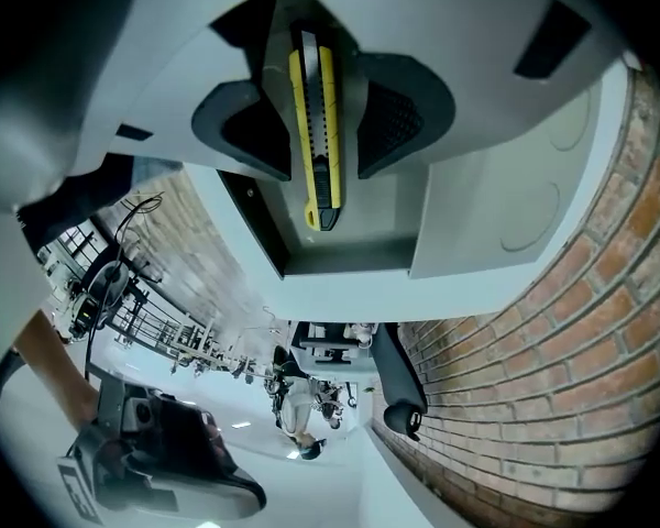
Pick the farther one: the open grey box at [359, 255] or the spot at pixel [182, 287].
My answer is the spot at pixel [182, 287].

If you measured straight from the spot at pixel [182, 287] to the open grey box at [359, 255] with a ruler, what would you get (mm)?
About 3051 mm.

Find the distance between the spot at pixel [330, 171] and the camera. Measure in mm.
Estimated at 113 mm.

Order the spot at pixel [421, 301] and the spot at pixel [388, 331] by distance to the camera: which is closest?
the spot at pixel [421, 301]

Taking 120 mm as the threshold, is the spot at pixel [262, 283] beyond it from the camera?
yep

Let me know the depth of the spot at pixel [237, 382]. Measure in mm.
Approximately 4257 mm.

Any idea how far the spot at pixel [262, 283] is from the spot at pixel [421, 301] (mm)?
Somewhere around 291 mm.

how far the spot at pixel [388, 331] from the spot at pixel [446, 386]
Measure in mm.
approx 347 mm

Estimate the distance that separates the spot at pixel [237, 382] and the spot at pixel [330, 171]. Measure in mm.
Around 6404 mm, point to point.

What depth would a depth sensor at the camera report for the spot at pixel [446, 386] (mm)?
It's roughly 513 mm from the lens.

